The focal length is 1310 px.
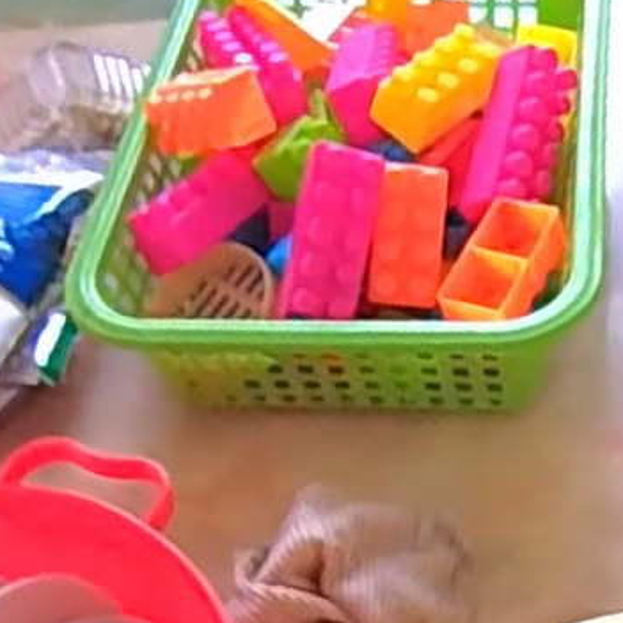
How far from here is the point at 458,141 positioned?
1.982 ft

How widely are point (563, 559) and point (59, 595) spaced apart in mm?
198

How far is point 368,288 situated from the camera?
1.841 feet

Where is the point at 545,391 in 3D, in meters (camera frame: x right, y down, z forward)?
(0.107, 0.036, 0.589)

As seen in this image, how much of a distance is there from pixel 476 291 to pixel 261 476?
0.123m

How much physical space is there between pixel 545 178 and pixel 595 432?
0.115 meters

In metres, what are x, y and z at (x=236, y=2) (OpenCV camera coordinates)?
(-0.035, -0.152, 0.681)

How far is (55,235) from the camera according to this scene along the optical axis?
629 millimetres

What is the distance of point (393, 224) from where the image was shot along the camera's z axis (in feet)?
1.831

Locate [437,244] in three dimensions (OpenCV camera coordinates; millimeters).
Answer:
(54, -29, 565)

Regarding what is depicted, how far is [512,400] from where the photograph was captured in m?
0.552

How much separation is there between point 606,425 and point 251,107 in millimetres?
211

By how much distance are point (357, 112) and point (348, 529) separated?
218 mm

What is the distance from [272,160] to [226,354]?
97mm

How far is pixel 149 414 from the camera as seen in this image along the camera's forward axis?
62.2 cm

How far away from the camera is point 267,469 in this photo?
0.573m

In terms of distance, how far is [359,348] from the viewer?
0.538m

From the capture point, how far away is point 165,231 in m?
0.581
